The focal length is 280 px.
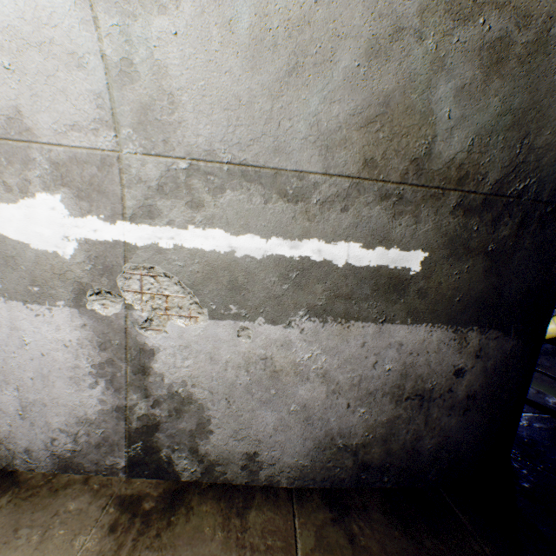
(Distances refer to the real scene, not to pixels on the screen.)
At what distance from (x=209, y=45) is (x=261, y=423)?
227 cm

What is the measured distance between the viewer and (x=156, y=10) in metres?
1.25

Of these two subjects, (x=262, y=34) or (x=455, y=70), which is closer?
(x=262, y=34)

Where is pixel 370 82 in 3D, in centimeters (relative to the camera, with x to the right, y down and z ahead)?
(47, -99, 140)

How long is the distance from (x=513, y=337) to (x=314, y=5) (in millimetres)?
2454

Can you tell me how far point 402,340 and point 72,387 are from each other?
232 centimetres

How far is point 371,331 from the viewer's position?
6.32 feet

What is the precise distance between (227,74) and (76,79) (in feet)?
2.52

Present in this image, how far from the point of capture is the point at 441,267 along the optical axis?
1.86 metres

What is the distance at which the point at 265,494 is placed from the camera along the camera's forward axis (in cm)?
202

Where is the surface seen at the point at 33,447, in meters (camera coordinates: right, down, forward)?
(-1.75, 1.22, 1.99)

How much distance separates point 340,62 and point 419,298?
4.81ft

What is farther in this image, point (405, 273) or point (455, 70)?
point (405, 273)

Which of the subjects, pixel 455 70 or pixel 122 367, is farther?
pixel 122 367

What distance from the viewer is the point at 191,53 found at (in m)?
1.35

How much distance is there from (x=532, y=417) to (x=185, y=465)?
13.0ft

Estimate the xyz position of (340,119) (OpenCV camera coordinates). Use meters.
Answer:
(0.34, -0.85, 1.49)

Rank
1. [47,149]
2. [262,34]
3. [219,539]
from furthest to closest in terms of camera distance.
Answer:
1. [219,539]
2. [47,149]
3. [262,34]

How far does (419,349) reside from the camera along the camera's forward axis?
1988 millimetres

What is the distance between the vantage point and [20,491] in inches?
73.8

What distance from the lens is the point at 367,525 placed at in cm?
188

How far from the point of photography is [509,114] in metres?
1.51

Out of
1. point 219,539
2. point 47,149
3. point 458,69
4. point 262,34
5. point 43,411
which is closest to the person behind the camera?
point 262,34
